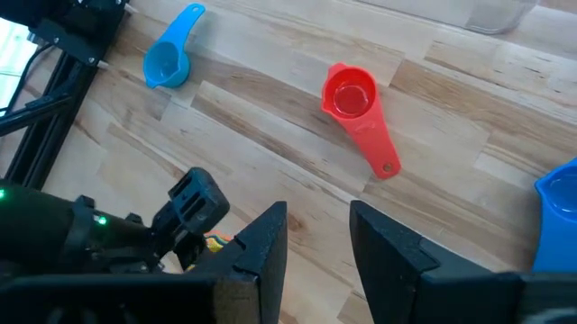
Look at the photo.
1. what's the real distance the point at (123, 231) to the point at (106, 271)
2.9 cm
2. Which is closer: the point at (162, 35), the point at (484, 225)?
The point at (484, 225)
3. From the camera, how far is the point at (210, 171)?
41.1 cm
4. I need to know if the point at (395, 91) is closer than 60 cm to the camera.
Yep
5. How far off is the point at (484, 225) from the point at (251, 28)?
37.9 cm
